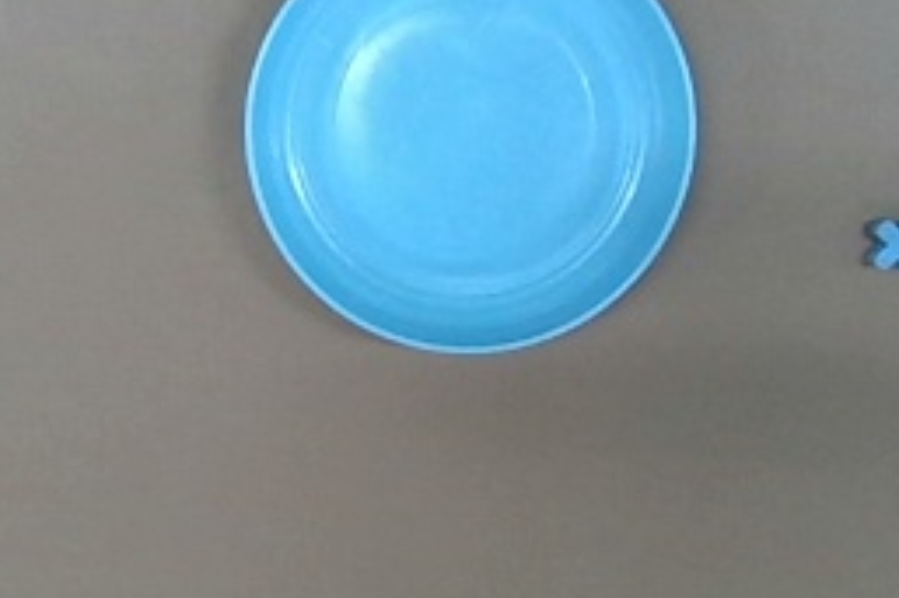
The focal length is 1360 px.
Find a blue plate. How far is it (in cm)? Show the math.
Position in the image: (470, 127)
Edges: (246, 131), (697, 131)
Size in the image = 697 − 246 = 451 px
Real size ≈ 20.0 cm
Depth = focal length × real size ÷ size in the image = 1360 × 20.0 ÷ 451 = 60.3 cm
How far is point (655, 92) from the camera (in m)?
0.608
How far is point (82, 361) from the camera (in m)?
0.643
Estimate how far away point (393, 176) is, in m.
0.624
